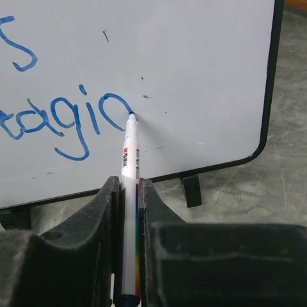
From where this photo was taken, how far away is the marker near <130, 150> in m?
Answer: Relative to the camera, the marker near <130, 150> sits at a depth of 0.164 metres.
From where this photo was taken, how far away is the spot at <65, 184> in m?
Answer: Relative to the camera, the spot at <65, 184> sits at a depth of 0.228 metres.
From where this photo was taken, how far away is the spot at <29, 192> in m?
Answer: Relative to the camera, the spot at <29, 192> sits at a depth of 0.229 metres.
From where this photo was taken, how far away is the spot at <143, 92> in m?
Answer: Relative to the camera, the spot at <143, 92> sits at a depth of 0.186 metres.
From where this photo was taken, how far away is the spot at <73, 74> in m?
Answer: Relative to the camera, the spot at <73, 74> sits at a depth of 0.173 metres.
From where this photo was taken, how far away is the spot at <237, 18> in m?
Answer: Relative to the camera, the spot at <237, 18> sits at a depth of 0.166 metres.
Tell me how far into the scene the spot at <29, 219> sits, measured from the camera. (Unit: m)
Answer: The z-distance from the camera to the spot at <29, 219> is 0.253 metres.
